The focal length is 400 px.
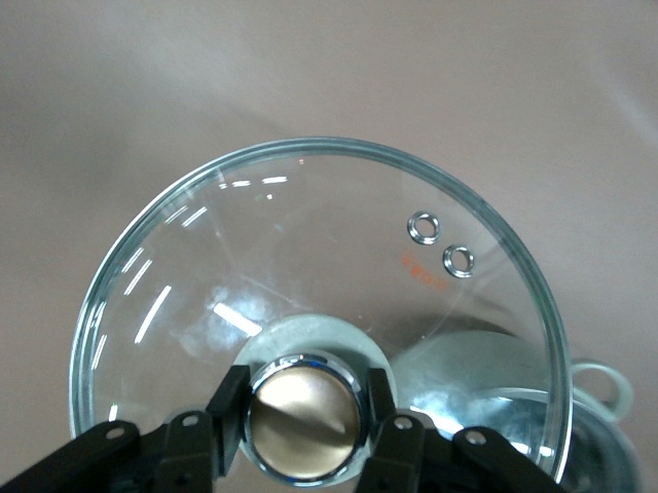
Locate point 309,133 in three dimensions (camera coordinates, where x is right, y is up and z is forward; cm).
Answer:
(-2.3, 12.4, 42.0)

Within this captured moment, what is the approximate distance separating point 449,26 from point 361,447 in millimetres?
406

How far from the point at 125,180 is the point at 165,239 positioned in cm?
28.7

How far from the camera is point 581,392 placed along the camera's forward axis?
0.398m

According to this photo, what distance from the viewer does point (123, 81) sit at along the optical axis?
41.2 cm

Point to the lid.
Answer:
[307,248]

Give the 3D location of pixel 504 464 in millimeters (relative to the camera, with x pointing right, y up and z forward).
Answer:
(42, -52, 97)

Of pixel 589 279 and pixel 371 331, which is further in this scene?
pixel 589 279

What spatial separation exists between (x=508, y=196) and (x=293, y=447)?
1.250ft

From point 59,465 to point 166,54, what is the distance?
16.35 inches

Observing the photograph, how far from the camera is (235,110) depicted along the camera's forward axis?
0.416 meters

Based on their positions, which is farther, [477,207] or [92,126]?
[92,126]

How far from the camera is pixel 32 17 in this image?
0.401m

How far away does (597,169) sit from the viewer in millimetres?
421

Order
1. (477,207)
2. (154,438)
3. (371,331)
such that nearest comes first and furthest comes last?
1. (154,438)
2. (477,207)
3. (371,331)

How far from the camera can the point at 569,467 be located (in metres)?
0.374

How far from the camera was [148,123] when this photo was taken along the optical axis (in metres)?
0.420

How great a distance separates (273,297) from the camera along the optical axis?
0.247 m
